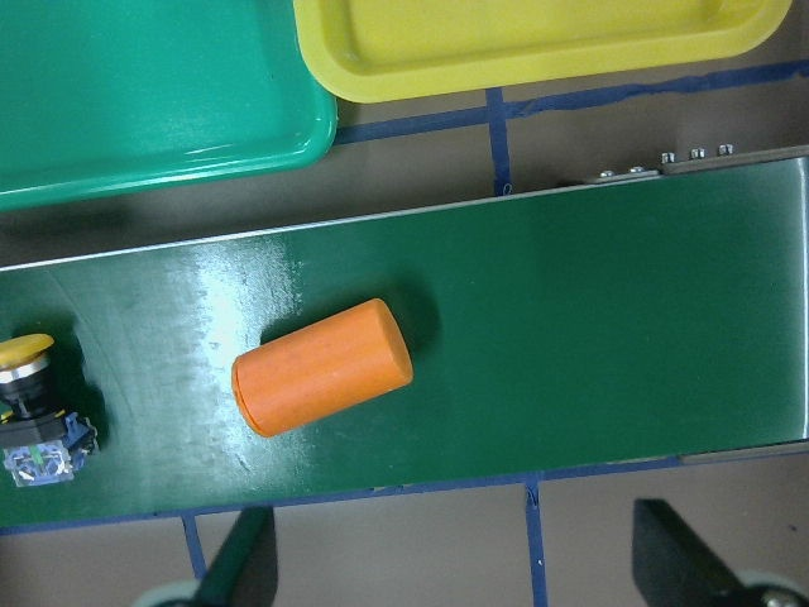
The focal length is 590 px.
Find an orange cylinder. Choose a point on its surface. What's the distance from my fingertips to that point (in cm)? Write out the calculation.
Where the fingertips would meet: pixel (450, 515), depth ≈ 16.0 cm
Orange cylinder: pixel (346, 359), depth ≈ 28.8 cm
Ahead = object depth - fingertip depth = 28.8 - 16.0 = 12.8 cm
Right of the fingertips ≈ -4.1 cm
Down from the fingertips ≈ -3.0 cm
Straight-line distance = √(ahead² + right² + down²) = √(12.8² + (-4.1)² + (-3.0)²) = 13.8 cm
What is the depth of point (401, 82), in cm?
32.3
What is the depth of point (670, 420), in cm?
31.4
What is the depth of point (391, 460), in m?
0.328
